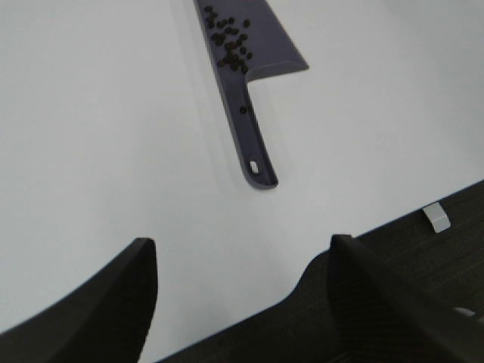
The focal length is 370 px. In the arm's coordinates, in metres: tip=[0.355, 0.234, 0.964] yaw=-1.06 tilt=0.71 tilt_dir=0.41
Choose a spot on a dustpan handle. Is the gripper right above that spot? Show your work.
Dustpan handle: pixel (257, 152)
Where the gripper would land: (212, 285)
Offset right in the image ≈ 0.039 m
Offset up in the image ≈ 0.125 m
Image right, in the arm's axes = (cos(yaw), sin(yaw)) = (cos(-1.06), sin(-1.06)) = (0.489, -0.872)
Image up, in the arm's axes = (-sin(yaw), cos(yaw)) = (0.872, 0.489)
Move = offset right × image right + offset up × image up = 0.039 × (0.489, -0.872) + 0.125 × (0.872, 0.489) = (0.128, 0.027) m
Target = tip + move = (0.355, 0.234) + (0.128, 0.027) = (0.483, 0.261) m
Distance to move = √(0.128² + 0.027²) = 0.131 m
Lined up (within 0.02 m)? 0.131 ≥ 0.02, so no
